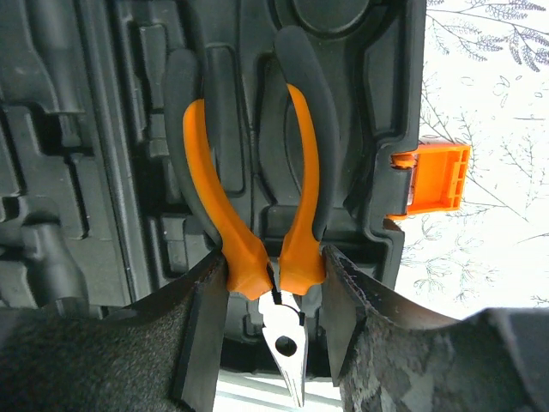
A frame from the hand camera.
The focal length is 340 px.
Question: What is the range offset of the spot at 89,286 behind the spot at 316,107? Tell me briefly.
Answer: It's 4.6 inches farther away.

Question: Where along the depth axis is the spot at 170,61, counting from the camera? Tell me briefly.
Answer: Roughly 4.2 inches from the viewpoint.

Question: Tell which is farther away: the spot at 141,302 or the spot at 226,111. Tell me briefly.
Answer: The spot at 226,111 sits farther back.

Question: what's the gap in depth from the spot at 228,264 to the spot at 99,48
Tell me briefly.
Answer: 1.1 inches, approximately.

